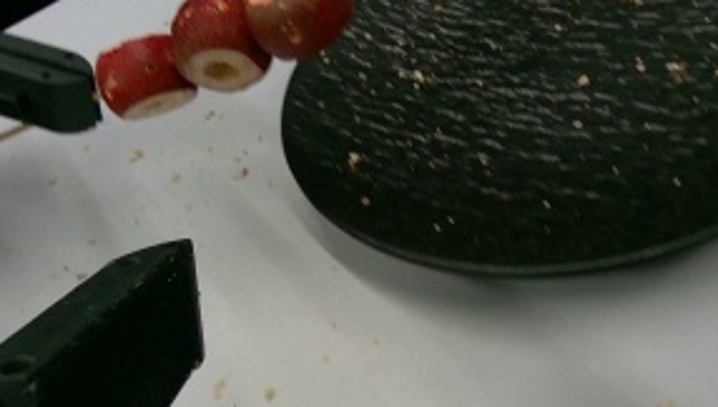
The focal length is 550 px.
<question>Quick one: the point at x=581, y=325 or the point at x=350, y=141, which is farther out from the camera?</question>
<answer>The point at x=350, y=141.</answer>
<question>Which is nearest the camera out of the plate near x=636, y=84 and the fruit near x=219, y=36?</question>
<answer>The fruit.</answer>
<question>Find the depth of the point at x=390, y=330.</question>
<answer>174 mm.</answer>
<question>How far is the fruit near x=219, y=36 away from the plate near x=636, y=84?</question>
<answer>144 mm.</answer>
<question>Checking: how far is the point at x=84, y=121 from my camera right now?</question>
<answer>197 mm.</answer>
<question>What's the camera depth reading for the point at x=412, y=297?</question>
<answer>179 mm.</answer>
